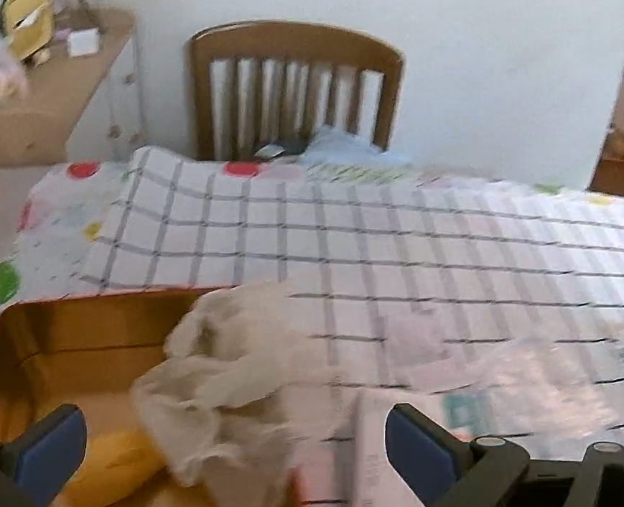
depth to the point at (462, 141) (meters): 1.374
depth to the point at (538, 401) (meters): 0.387
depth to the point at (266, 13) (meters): 1.119
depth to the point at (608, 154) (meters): 2.602
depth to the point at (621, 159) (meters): 2.603
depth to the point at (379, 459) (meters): 0.315
